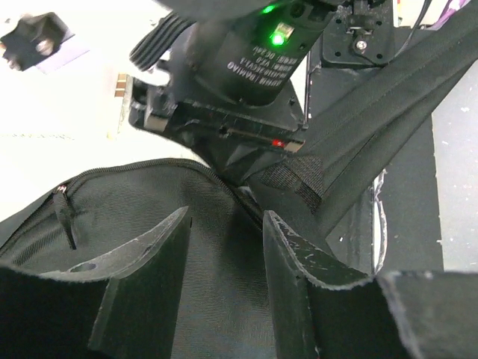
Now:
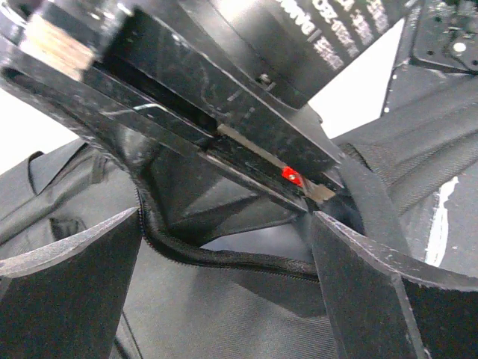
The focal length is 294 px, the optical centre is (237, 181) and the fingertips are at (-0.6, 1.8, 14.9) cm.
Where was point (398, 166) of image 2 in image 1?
[326, 174]
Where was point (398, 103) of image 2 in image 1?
[319, 107]
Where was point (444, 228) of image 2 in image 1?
[383, 221]
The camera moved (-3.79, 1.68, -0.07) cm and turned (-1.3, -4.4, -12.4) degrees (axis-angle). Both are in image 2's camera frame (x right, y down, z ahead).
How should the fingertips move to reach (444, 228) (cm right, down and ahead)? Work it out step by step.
Match in image 1: (383, 221)
Lens distortion: small
Corrected for the turn = (383, 221) rotated by (1.3, 4.4, 12.4) degrees = (400, 250)
Parallax in x = 400 − 444 = -44 px
Pixels from centre = 400 − 237 = 163 px
Depth = (focal length × move right − pixels from centre × move ahead) / parallax = (294 × (-3.79) − 163 × (-0.07)) / (-44) = (-1114.26 − (-11.41)) / (-44) = -1102.85 / (-44) = 25.1 cm
Right of the camera ≈ 17.9 cm
Down from the camera ≈ 4.1 cm
From the fingertips = (right, down, depth) − fingertips = (17.9, 4.1, 25.1) − (-0.6, 1.8, 14.9) = (18.5, 2.3, 10.2) cm
Would closing now pinch that exact spot? no
